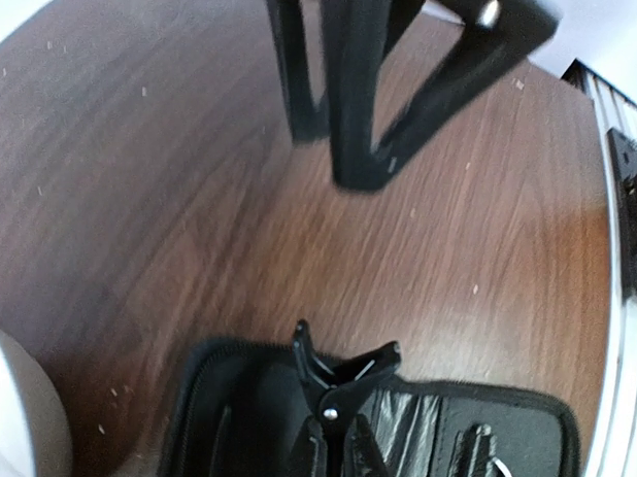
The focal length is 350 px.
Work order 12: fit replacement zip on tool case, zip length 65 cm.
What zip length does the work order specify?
The work order specifies a zip length of 65 cm.
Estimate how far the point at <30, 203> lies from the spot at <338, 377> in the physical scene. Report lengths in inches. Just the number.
9.2
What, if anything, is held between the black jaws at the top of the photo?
Nothing
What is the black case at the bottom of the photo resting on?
The black case is resting on a brown wood-grain surface.
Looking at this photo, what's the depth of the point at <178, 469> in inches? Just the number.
5.1
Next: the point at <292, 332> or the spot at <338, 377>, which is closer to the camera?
spot at <338, 377>
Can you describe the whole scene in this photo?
A brown wood-grain surface fills most of the view, with blurry black gripper parts reaching in from the top. At the bottom is a black zip-edged case with a dark, forked tool-like object in front of it or in it. A rounded white object is partly visible at the lower left, and pale metallic strips run along the right edge.
